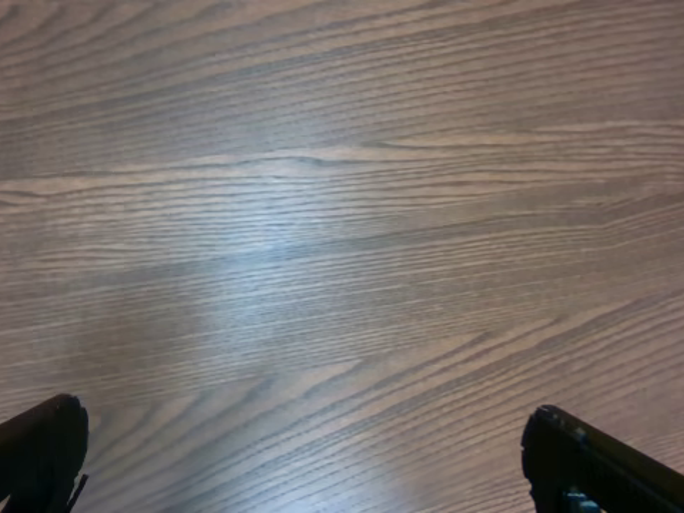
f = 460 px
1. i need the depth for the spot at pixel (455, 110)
That's 39.4 cm.
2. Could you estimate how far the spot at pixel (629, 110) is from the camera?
About 45.1 cm from the camera.
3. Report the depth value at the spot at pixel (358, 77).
The camera is 36.9 cm from the spot at pixel (358, 77).
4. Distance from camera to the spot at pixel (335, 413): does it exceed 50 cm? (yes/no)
no
